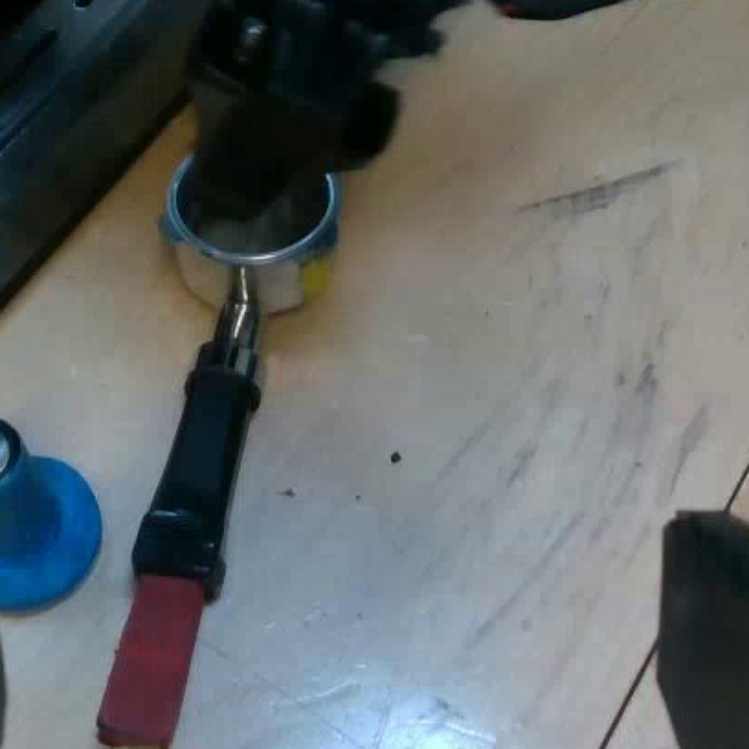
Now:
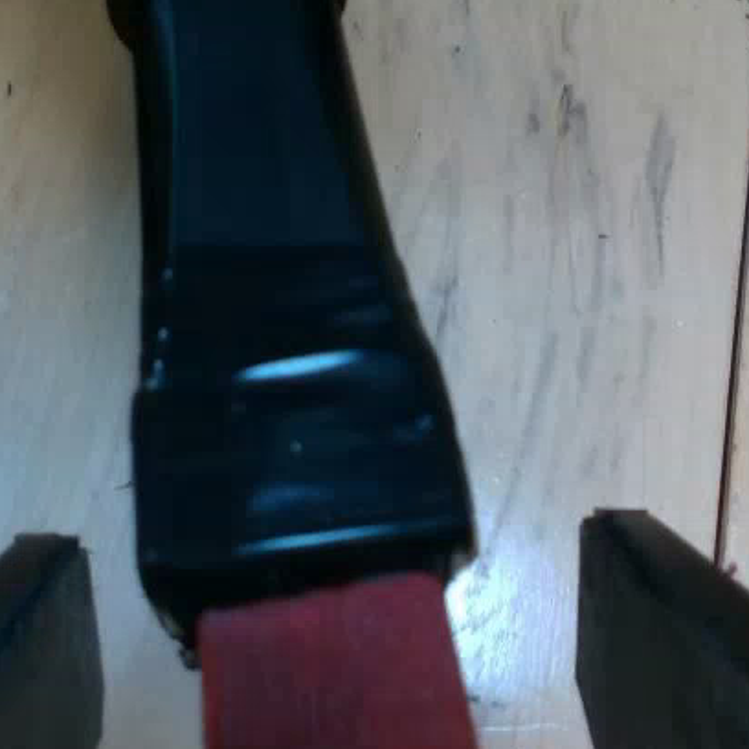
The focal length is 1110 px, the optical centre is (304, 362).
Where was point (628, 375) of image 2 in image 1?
[621, 554]
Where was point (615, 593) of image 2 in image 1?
on the gripper
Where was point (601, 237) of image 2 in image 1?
[637, 464]
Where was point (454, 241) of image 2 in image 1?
[541, 430]
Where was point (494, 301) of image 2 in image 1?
[553, 476]
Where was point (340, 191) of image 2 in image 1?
moved
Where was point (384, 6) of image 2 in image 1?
[553, 274]
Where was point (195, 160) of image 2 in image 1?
moved
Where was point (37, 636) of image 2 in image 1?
on the gripper
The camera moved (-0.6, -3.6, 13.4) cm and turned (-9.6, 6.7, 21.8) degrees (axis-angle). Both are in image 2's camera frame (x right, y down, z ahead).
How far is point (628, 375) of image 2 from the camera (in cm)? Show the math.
Same point in image 1: (621, 554)
Lens distortion: small
With the camera's turn undone = (621, 554) rotated by (9.6, -6.7, -21.8) degrees = (498, 265)
Disparity in x = 498 - 628 = -130 px
Pixels from centre = 498 - 304 = 194 px
Depth = (focal length × move right - pixels from centre × move ahead) / disparity = (1110 × (-0.6) - 194 × 13.4) / (-130) = (-666 - 2599.6) / (-130) = -3265.6 / (-130) = 25.1 cm
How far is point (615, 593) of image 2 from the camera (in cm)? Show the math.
Same point in image 1: it moves with the camera, so can't triangulate
Estimated depth ≈ 10.5 cm
